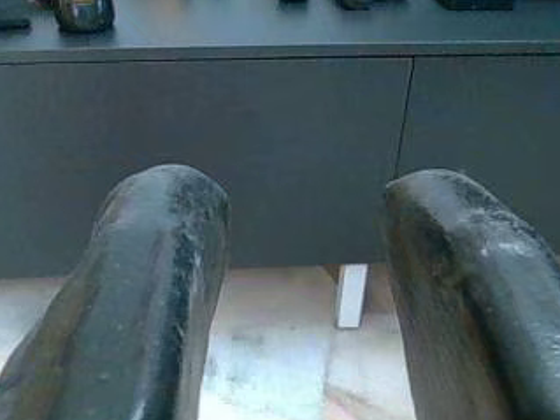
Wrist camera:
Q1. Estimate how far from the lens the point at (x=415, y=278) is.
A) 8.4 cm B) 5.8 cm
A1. A

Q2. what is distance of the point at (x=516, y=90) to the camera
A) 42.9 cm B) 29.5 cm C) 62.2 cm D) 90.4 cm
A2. D

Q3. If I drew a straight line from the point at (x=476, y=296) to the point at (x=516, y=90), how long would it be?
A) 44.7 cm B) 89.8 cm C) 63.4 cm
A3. B

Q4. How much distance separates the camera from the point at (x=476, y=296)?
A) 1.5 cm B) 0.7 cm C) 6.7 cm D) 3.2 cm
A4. C

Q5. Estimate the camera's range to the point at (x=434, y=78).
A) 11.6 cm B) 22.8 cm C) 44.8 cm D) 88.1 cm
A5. D

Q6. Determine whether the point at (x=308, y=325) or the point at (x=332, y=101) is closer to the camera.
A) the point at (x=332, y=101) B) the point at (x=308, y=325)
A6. A

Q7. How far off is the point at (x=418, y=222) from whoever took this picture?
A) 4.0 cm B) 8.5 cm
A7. B

